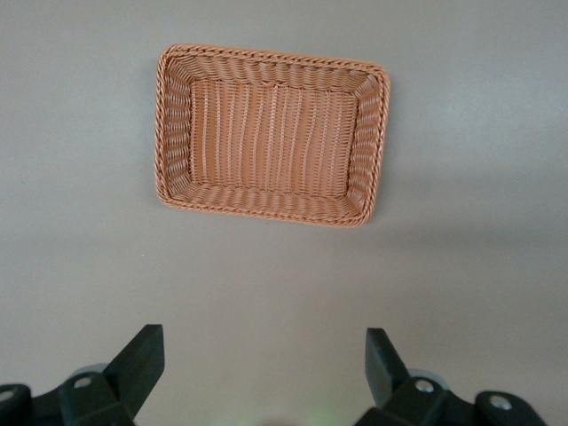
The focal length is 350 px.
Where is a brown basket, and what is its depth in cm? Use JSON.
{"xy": [271, 135], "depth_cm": 57.3}
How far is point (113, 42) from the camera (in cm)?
55.6
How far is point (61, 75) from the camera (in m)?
0.569
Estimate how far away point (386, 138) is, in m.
0.572
